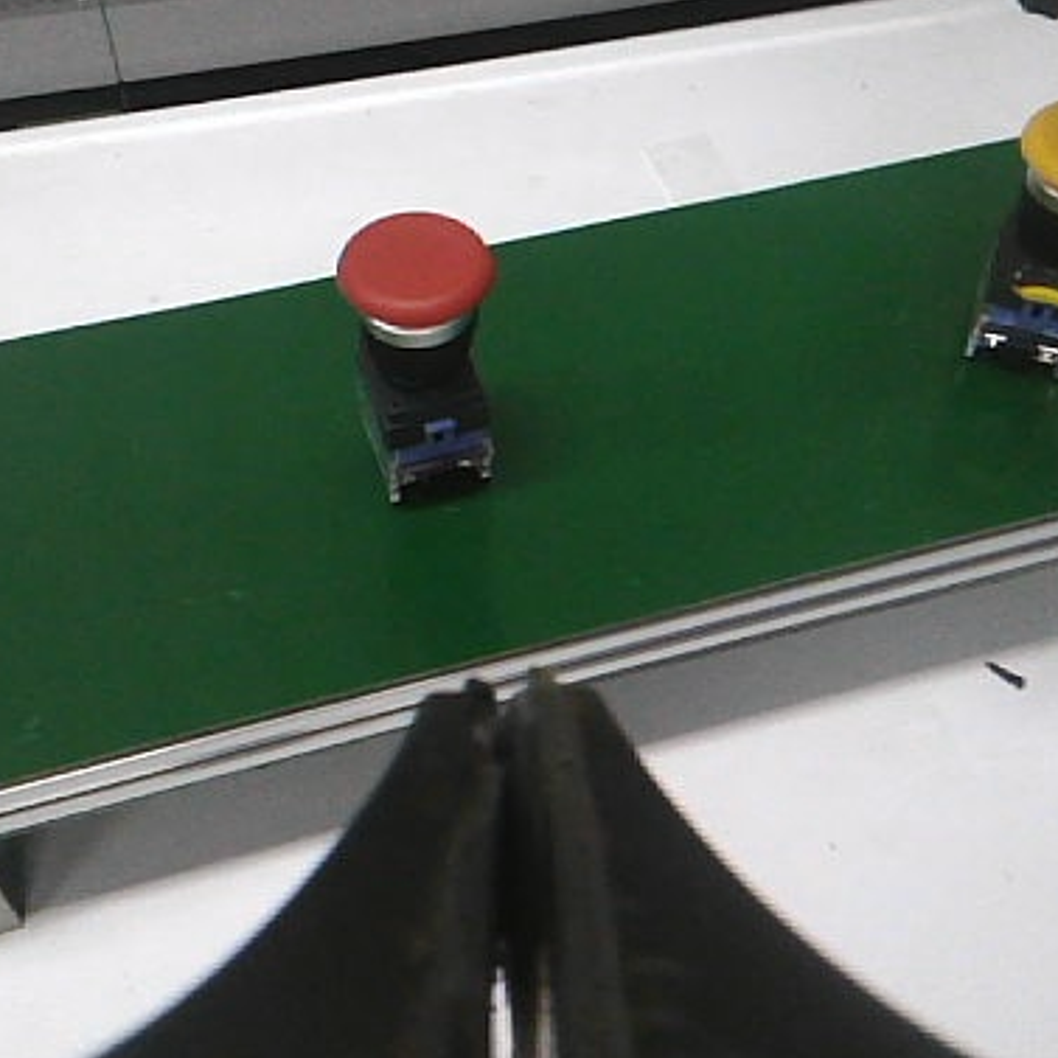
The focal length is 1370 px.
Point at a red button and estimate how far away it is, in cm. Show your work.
Position in the image: (422, 268)
Edges: (338, 269), (495, 269)
Size in pixels = 495 - 338 = 157 px
True size ≈ 3.7 cm
Distance from the camera = focal length × true size / size in pixels = 1370 × 3.7 / 157 = 32.3 cm
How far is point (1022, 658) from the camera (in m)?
0.425
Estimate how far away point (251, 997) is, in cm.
7.2
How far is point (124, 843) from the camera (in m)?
0.389
